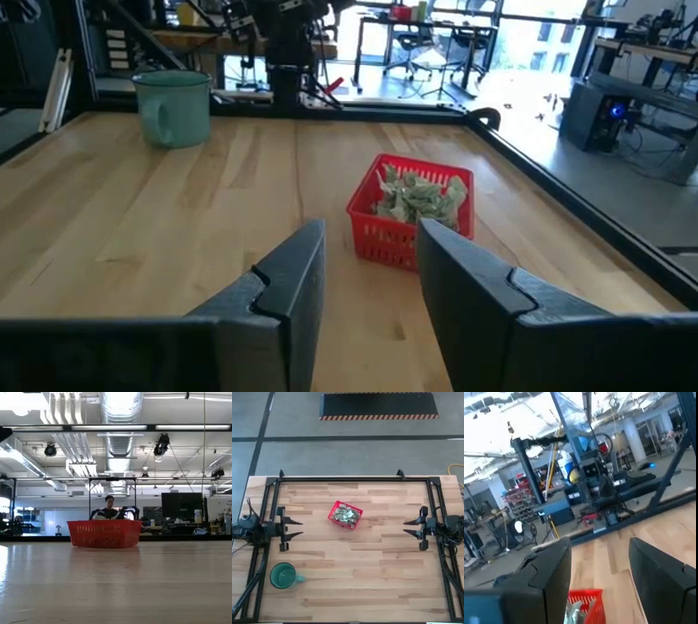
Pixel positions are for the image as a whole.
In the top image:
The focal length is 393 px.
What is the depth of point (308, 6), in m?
0.525
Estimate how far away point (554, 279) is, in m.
0.374
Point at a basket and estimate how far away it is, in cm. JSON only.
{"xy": [383, 239], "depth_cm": 35.7}
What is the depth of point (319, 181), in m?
0.522
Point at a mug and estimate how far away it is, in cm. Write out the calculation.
Location: (174, 106)
Edges: (138, 109), (209, 109)
Size in the image = 209 − 138 = 71 px
Physical size ≈ 9.7 cm
Depth = focal length × physical size / size in the image = 393 × 9.7 / 71 = 53.7 cm
